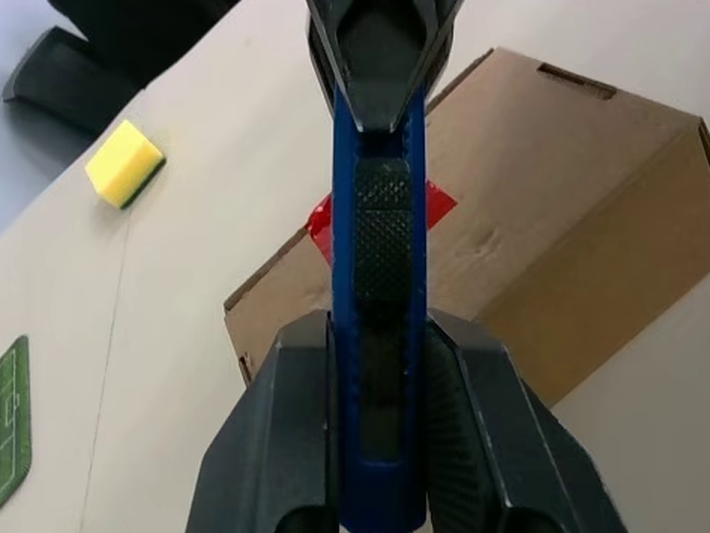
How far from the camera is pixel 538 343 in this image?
0.175 meters

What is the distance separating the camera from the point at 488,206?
0.604 feet

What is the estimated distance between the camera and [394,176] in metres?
0.085

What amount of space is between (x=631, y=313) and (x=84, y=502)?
0.311m

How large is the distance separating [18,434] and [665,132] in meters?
0.448

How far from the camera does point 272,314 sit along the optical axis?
215mm

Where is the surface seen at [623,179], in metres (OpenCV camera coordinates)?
(0.072, -0.023, 0.161)

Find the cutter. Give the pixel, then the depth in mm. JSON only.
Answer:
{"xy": [377, 231], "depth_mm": 84}

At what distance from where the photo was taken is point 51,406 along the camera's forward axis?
16.58 inches

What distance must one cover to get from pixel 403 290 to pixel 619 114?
0.402ft

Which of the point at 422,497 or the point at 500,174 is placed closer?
the point at 422,497

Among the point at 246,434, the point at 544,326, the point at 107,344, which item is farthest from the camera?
the point at 107,344

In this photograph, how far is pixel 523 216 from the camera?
0.174 metres

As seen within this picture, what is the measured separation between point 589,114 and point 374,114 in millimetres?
116

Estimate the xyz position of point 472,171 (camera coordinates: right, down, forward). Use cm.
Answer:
(3.8, -3.1, 19.7)

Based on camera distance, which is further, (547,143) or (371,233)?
(547,143)

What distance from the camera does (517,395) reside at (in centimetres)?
6.9

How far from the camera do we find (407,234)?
84 millimetres

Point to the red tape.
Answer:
(436, 203)
